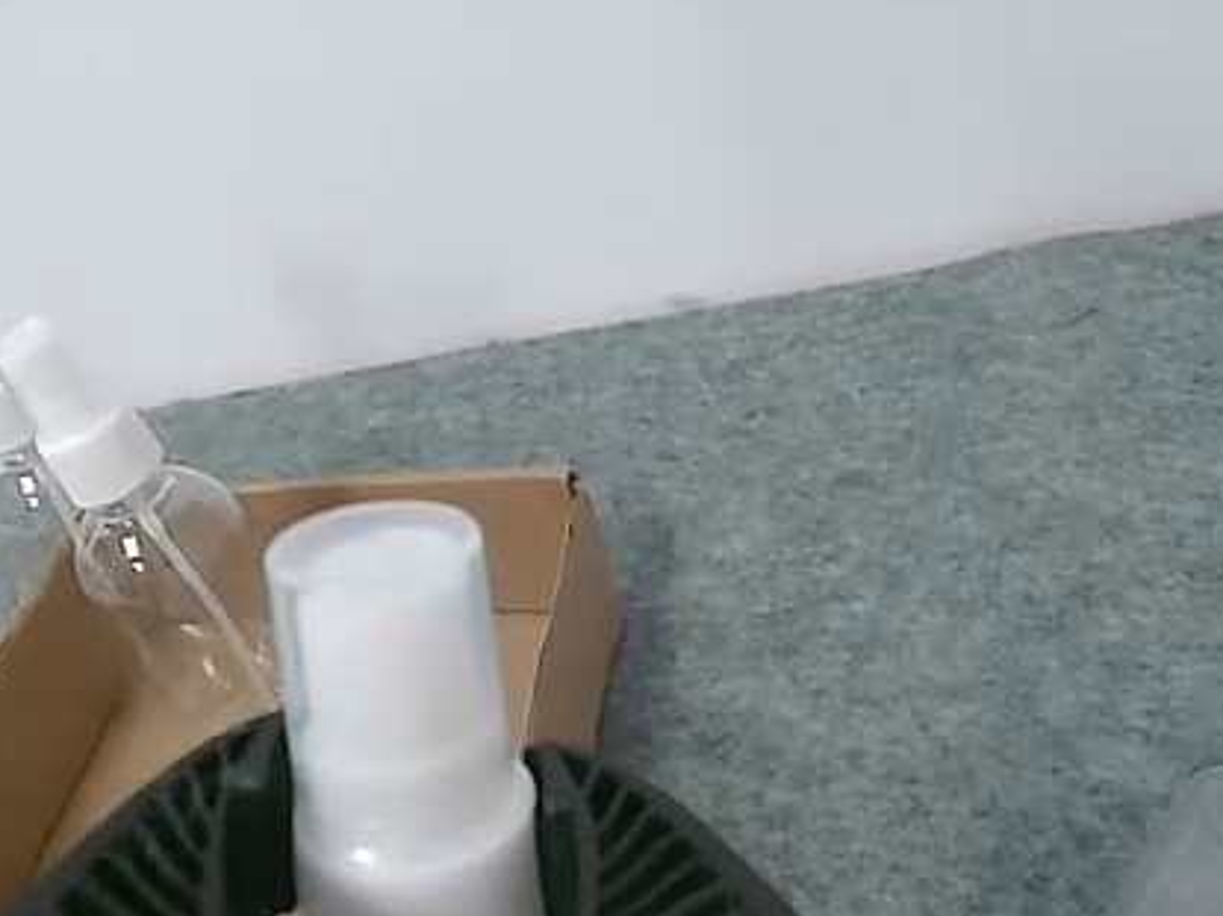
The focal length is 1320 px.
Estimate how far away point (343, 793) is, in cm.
12.0
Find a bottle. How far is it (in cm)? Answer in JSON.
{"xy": [163, 543], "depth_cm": 38.9}
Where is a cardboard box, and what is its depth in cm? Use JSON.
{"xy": [60, 737], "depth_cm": 44.5}
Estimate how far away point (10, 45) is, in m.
0.54
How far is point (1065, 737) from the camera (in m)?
0.37
